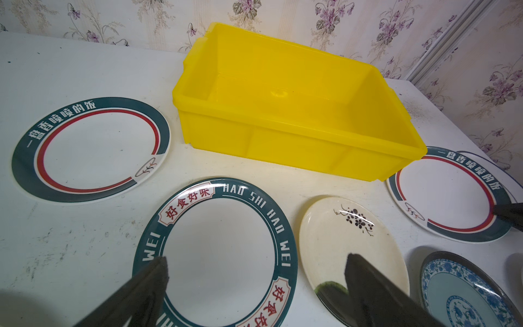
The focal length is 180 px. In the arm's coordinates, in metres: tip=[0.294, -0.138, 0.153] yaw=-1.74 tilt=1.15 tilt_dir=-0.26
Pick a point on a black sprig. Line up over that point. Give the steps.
Black sprig: pixel (358, 220)
Spot straight below the gripper: (232, 294)
Error right in the picture: about 0.188 m
Error up in the picture: about 0.090 m
Picture right, in the arm's axes = (cos(yaw), sin(yaw)) = (cos(-1.74), sin(-1.74)) = (-0.168, -0.986)
Picture up, in the arm's axes = (-sin(yaw), cos(yaw)) = (0.986, -0.168)
Move = error right * picture right + error up * picture up = 0.188 * (-0.168, -0.986) + 0.090 * (0.986, -0.168) = (0.057, -0.200) m
Target = tip + move = (0.294, -0.138) + (0.057, -0.200) = (0.351, -0.338) m
Length of the move = sqrt(0.057^2 + (-0.200)^2) = 0.208 m
Lined up to begin with (within 0.02 m)? 0.208 >= 0.02, so no
